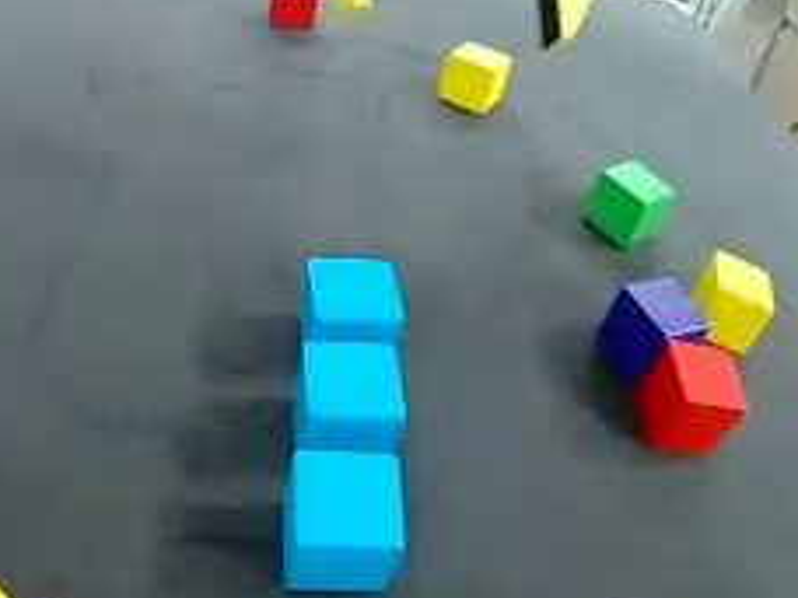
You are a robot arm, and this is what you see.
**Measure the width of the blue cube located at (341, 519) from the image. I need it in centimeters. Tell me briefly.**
The blue cube located at (341, 519) is roughly 3 centimeters across.

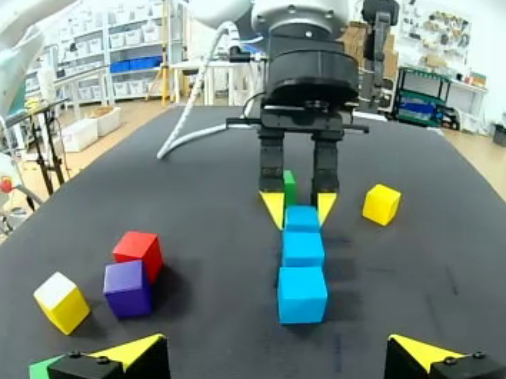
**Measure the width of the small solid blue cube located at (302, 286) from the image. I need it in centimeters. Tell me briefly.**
The small solid blue cube located at (302, 286) is roughly 3 centimeters across.

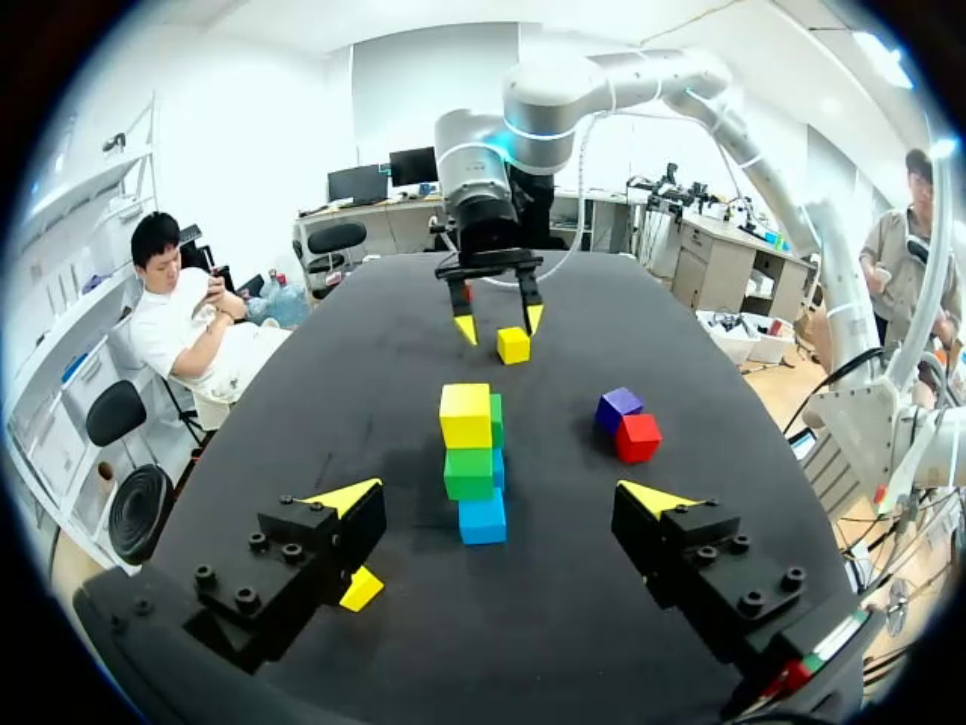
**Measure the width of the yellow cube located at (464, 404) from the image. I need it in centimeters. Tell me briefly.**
The yellow cube located at (464, 404) is roughly 3 centimeters across.

